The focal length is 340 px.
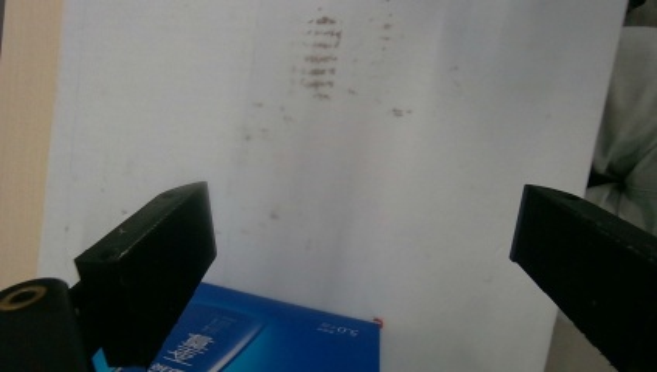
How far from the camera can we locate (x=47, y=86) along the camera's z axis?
338mm

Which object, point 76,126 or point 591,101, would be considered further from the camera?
point 76,126

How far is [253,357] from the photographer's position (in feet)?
0.729

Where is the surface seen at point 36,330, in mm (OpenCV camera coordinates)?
(-45, 22, 51)

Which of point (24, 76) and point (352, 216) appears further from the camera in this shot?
point (24, 76)

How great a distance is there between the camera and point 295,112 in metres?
0.304

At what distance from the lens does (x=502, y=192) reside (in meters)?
0.285

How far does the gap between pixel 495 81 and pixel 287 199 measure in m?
0.206

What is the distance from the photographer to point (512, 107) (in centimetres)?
28.0

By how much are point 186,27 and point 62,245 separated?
0.256 m

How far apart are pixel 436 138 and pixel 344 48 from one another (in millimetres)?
112

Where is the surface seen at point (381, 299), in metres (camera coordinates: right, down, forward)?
(0.048, 0.102, 0.303)

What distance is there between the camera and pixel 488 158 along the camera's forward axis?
0.285m

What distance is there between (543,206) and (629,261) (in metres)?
0.024

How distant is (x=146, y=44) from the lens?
0.321 meters

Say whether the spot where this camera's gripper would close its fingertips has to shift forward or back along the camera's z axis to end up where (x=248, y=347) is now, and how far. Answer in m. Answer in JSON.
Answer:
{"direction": "forward", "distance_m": 0.118}

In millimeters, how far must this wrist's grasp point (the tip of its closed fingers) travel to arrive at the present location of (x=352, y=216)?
190

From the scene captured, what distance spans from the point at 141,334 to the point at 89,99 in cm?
35.1

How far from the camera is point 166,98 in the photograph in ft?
1.052

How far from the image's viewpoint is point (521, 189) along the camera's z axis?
28.9cm

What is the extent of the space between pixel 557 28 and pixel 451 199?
16.2cm

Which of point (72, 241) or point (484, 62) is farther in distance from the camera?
point (72, 241)

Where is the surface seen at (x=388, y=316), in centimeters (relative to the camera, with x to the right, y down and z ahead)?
(5.3, 11.8, 30.3)

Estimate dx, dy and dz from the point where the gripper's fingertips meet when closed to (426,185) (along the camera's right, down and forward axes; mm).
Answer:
(75, -8, 179)

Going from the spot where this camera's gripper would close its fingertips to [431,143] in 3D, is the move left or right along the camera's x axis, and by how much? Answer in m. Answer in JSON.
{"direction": "right", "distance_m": 0.079}

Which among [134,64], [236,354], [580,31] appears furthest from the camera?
[134,64]

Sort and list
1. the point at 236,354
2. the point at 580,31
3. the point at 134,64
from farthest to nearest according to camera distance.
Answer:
the point at 134,64, the point at 580,31, the point at 236,354
